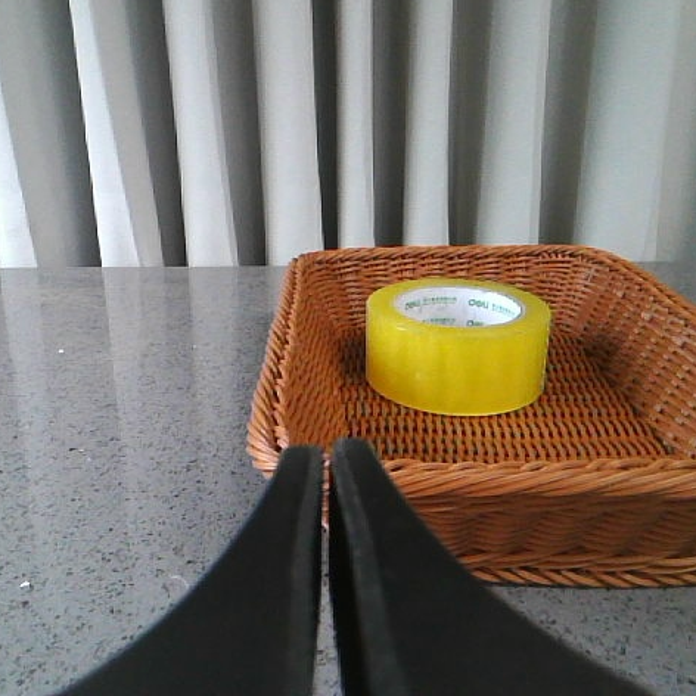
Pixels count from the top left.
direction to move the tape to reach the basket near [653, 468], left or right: right
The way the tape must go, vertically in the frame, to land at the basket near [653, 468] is down.
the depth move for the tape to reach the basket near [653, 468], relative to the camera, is closer
